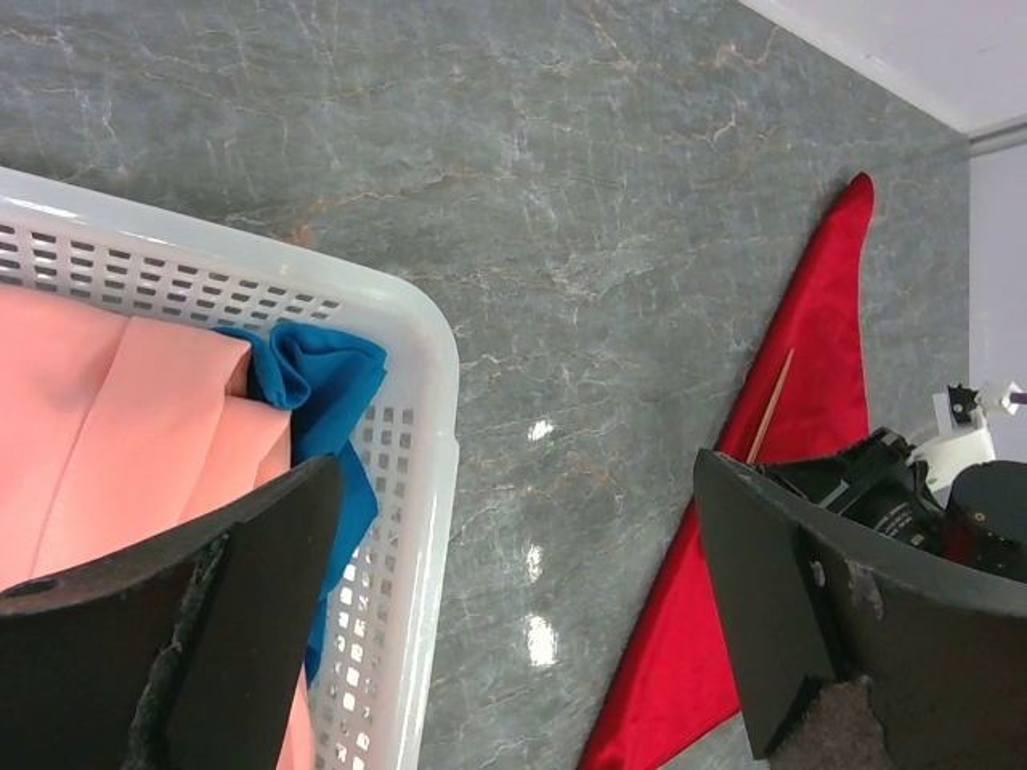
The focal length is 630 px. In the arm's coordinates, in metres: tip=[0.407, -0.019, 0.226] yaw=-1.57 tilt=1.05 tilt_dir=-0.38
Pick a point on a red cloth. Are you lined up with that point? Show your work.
Red cloth: pixel (671, 693)
Spot straight below the gripper: (296, 441)
Offset right in the image ≈ 0.288 m
Offset up in the image ≈ -0.202 m
Image right, in the arm's axes = (cos(yaw), sin(yaw)) = (cos(-1.57), sin(-1.57)) = (0.001, -1.000)
Image up, in the arm's axes = (-sin(yaw), cos(yaw)) = (1.000, 0.001)
Move = offset right × image right + offset up × image up = 0.288 × (0.001, -1.000) + (-0.202) × (1.000, 0.001) = (-0.202, -0.288) m
Goal = tip + move = (0.407, -0.019) + (-0.202, -0.288) = (0.205, -0.307) m
Length of the move = √((-0.202)² + (-0.288)²) = 0.352 m
Lined up (within 0.02 m)? 0.352 ≥ 0.02, so no
